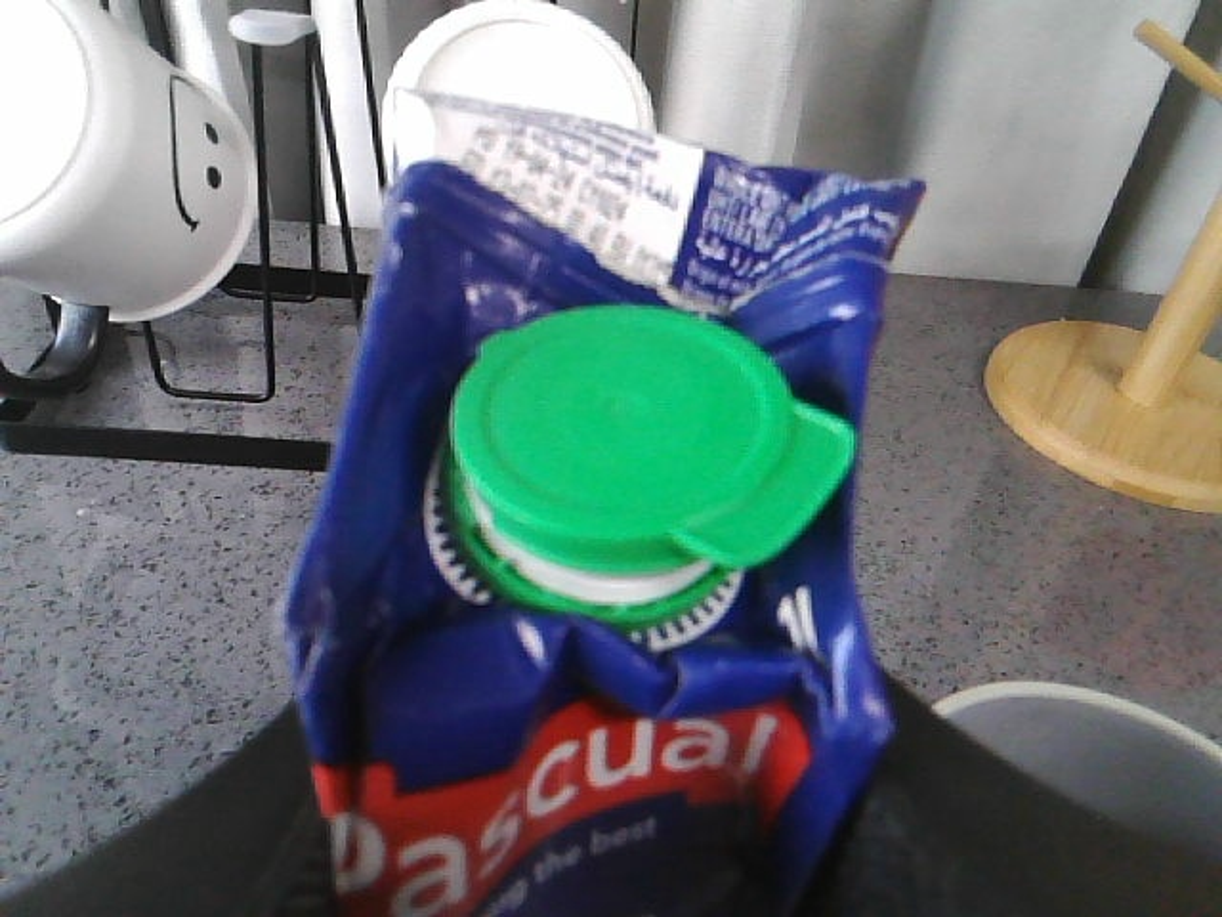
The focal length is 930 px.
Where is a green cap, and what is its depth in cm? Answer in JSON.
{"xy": [634, 440], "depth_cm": 7.3}
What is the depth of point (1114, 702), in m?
0.182
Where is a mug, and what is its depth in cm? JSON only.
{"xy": [128, 195], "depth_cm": 25.7}
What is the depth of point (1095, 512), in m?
0.370
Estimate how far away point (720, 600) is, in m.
0.076
